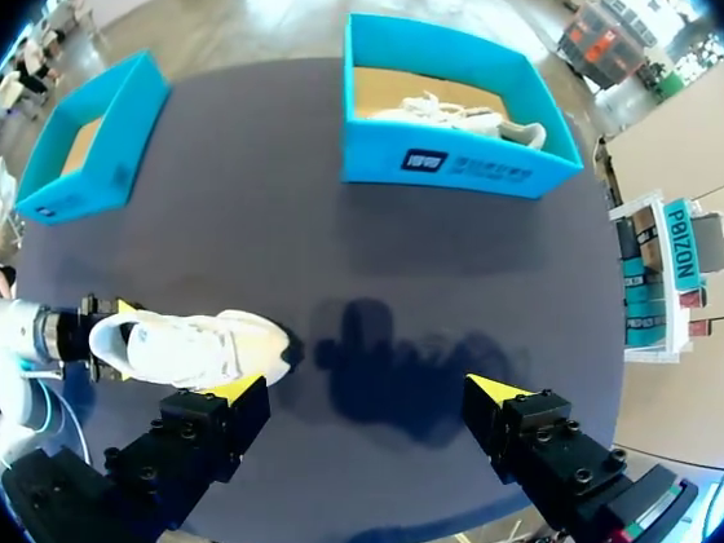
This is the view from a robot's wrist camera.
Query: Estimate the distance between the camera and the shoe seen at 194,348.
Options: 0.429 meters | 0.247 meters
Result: 0.247 meters
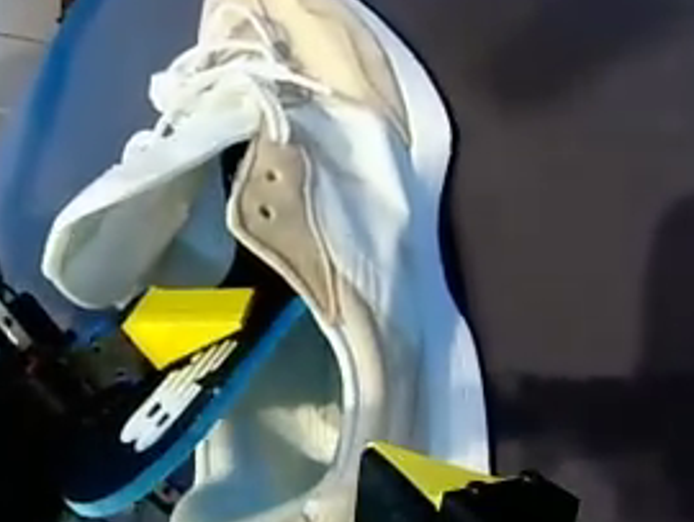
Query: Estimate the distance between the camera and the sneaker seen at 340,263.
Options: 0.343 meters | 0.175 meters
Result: 0.175 meters
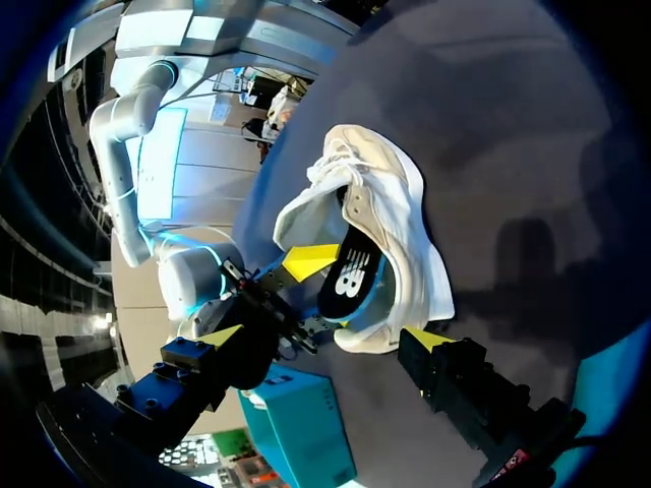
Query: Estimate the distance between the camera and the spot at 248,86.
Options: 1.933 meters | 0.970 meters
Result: 1.933 meters
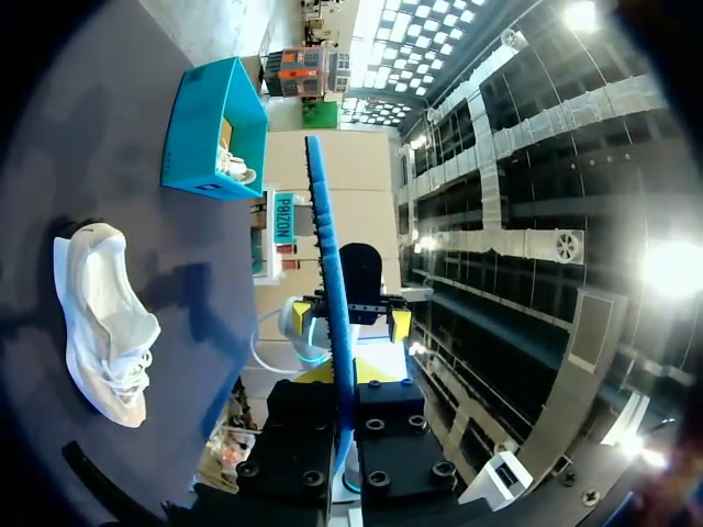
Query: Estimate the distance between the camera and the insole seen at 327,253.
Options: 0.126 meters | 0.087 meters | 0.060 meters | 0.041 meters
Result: 0.087 meters
